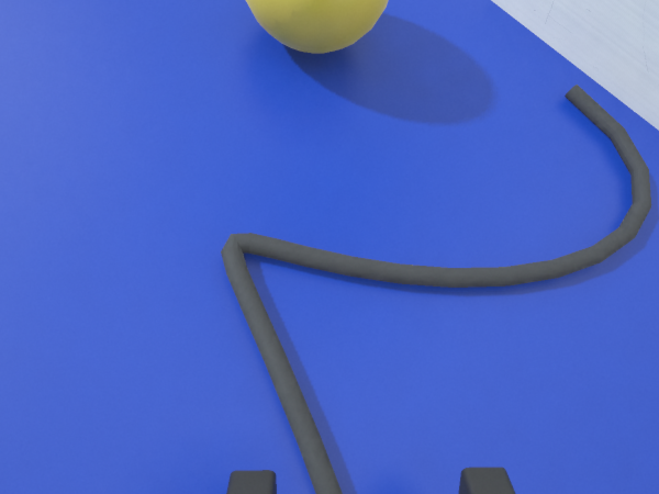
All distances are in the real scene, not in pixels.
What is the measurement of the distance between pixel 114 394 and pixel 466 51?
19.6cm

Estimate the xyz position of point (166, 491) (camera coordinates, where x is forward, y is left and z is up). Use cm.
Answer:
(13.5, 4.2, -6.3)

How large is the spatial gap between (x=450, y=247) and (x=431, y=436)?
0.213 ft

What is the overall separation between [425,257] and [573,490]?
0.273 ft

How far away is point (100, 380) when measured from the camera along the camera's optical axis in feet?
0.473

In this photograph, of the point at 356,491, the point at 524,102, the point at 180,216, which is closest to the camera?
the point at 356,491

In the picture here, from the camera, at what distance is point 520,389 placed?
0.167m

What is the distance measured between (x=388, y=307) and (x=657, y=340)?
0.322 ft

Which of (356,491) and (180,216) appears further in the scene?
(180,216)

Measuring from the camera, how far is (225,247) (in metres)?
0.162

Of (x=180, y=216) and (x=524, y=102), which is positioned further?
(x=524, y=102)

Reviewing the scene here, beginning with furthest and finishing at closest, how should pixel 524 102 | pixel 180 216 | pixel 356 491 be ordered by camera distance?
1. pixel 524 102
2. pixel 180 216
3. pixel 356 491

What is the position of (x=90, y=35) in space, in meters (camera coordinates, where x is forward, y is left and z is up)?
(0.197, 0.089, 0.079)

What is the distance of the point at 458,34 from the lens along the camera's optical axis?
237mm

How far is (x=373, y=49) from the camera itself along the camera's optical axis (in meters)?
0.222

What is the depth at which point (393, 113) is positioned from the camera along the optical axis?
20.9 cm

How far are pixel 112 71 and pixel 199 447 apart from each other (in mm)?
135

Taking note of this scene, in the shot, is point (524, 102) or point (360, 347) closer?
point (360, 347)

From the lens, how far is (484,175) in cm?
20.3

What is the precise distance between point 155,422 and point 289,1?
138mm

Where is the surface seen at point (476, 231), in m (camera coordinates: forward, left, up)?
(0.191, -0.053, 0.006)

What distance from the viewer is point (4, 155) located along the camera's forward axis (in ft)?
0.553

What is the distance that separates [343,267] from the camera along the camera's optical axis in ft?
0.549
